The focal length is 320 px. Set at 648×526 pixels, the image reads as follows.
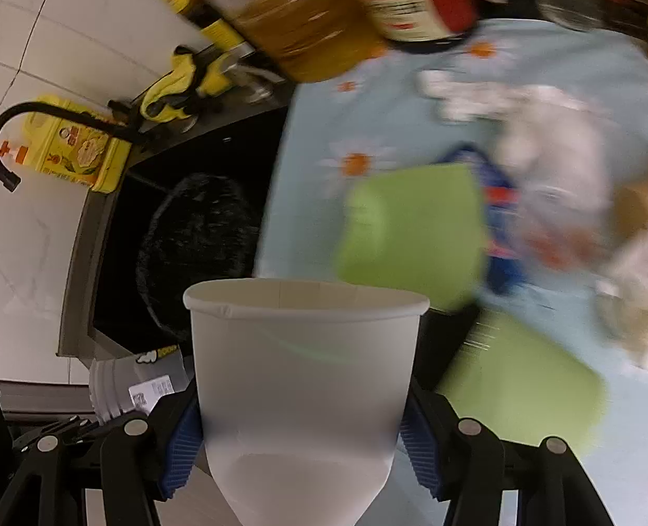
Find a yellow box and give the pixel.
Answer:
[80,153]

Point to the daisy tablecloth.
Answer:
[637, 479]

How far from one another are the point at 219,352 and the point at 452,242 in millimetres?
139

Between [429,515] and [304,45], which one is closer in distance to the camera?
[429,515]

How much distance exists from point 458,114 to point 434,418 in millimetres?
195

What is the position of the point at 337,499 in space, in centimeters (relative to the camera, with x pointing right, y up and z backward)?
(0.6, -7.4, -8.1)

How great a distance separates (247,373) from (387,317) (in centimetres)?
3.6

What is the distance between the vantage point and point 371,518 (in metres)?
0.173

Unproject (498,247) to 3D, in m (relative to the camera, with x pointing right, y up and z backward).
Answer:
(0.098, 0.010, -0.162)

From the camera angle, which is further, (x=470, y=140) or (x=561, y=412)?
(x=470, y=140)

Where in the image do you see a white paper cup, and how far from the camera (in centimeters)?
(304, 383), 7.3 centimeters

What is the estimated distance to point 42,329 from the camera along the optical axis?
43.9 centimetres

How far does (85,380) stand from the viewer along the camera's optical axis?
516 mm

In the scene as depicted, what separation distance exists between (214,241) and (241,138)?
23.3cm

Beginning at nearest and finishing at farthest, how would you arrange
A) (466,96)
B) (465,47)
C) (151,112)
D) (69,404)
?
(466,96) < (465,47) < (151,112) < (69,404)

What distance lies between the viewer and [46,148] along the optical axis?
37.6 centimetres

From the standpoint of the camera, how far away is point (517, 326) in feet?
0.398

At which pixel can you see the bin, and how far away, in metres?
(200, 242), 0.548 metres

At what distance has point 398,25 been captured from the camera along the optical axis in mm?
212

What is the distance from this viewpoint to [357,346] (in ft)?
0.243

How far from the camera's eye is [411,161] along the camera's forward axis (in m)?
0.223
